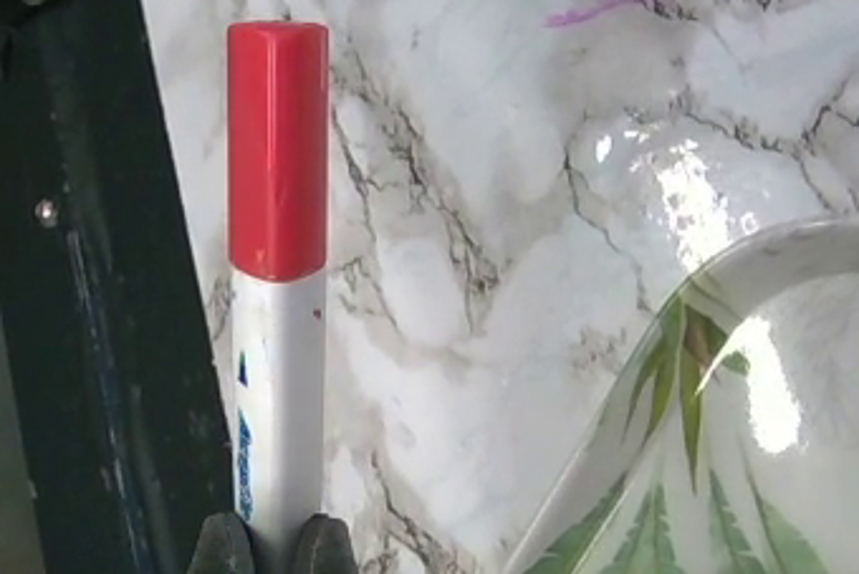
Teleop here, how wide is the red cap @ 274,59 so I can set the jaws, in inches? ~0.5 in
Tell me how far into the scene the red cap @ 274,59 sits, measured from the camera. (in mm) ~114 mm
